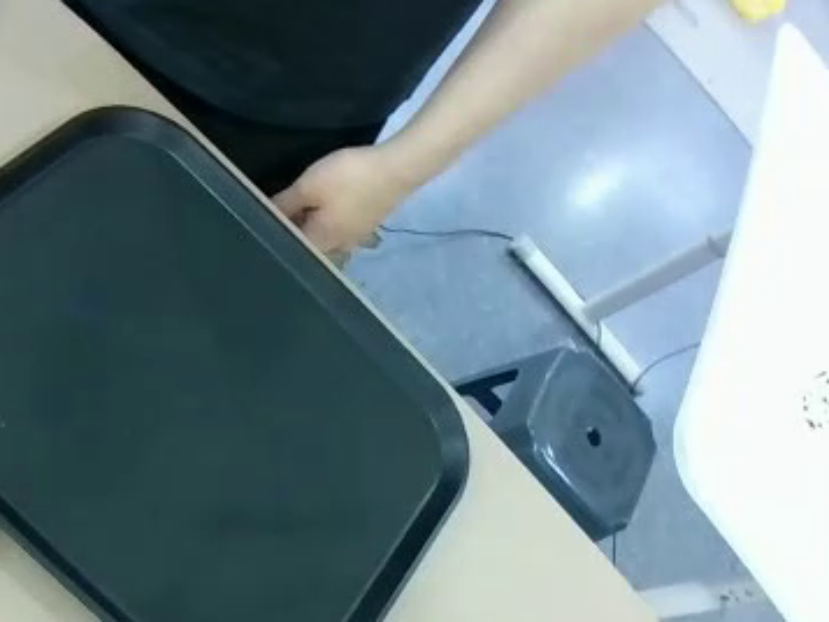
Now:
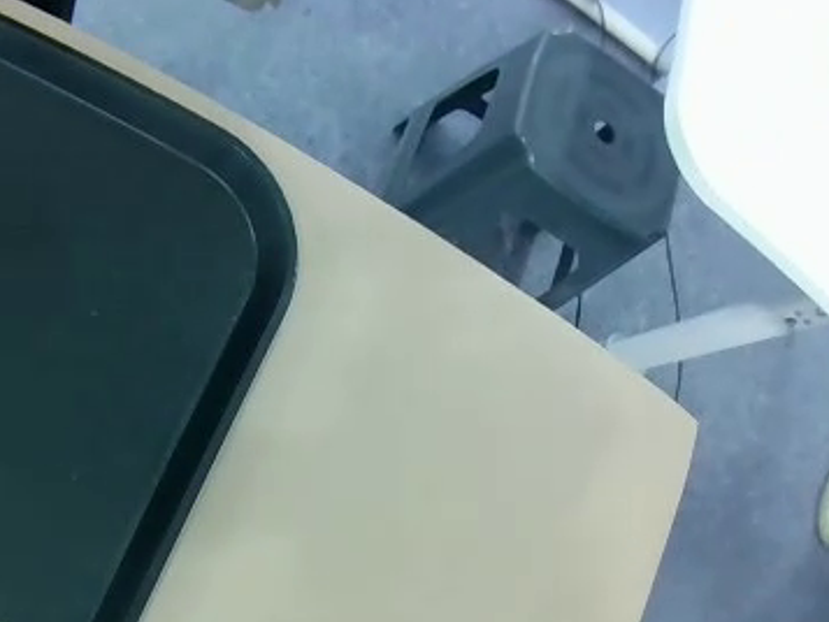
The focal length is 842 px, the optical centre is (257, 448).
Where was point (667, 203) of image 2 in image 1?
[632, 502]
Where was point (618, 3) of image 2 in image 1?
[614, 328]
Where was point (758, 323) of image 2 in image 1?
[699, 598]
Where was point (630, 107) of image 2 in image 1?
[616, 419]
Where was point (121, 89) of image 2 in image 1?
[387, 337]
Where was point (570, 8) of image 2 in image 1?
[574, 325]
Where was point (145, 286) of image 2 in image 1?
[382, 463]
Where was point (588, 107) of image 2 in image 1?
[585, 414]
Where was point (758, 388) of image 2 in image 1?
out of view
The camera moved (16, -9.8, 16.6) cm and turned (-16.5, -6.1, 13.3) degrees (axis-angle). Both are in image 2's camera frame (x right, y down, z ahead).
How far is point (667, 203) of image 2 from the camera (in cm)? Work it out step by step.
Same point in image 1: (632, 502)
Lens distortion: too large to triangulate
Depth ≈ 100.6 cm
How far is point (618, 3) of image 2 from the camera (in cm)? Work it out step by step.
Same point in image 1: (614, 328)
Lens distortion: too large to triangulate
Depth ≈ 156.7 cm
